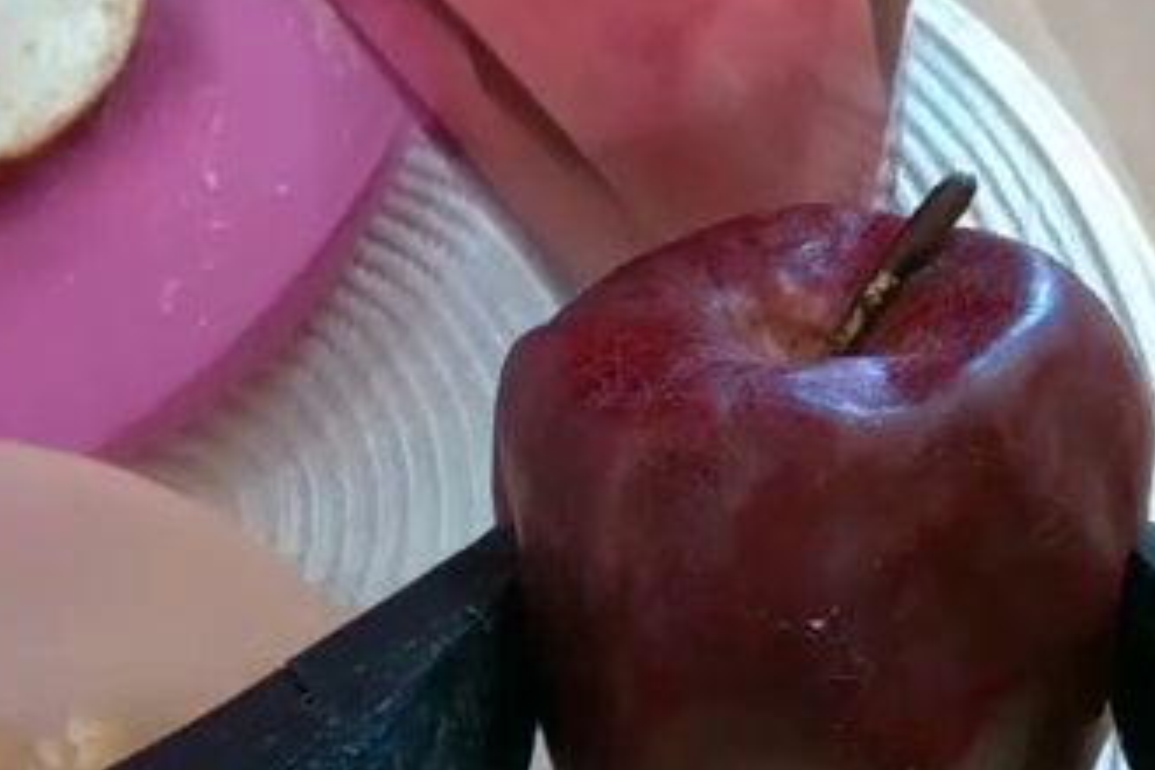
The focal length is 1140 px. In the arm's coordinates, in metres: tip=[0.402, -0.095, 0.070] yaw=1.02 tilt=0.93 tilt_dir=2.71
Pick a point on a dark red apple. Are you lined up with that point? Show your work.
Dark red apple: at (820, 589)
Where the gripper would land, going straight down: (851, 587)
Error right in the picture ≈ -0.001 m
Error up in the picture ≈ -0.011 m
Picture right, in the arm's axes = (cos(yaw), sin(yaw)) = (cos(1.02), sin(1.02)) = (0.523, 0.852)
Picture up, in the arm's axes = (-sin(yaw), cos(yaw)) = (-0.852, 0.523)
Move = error right × picture right + error up × picture up = -0.001 × (0.523, 0.852) + (-0.011) × (-0.852, 0.523) = (0.009, -0.007) m
Target = tip + move = (0.402, -0.095) + (0.009, -0.007) = (0.411, -0.102) m
Distance to move = √(0.009² + (-0.007)²) = 0.011 m
Lined up (within 0.02 m)? 0.011 < 0.02, so yes
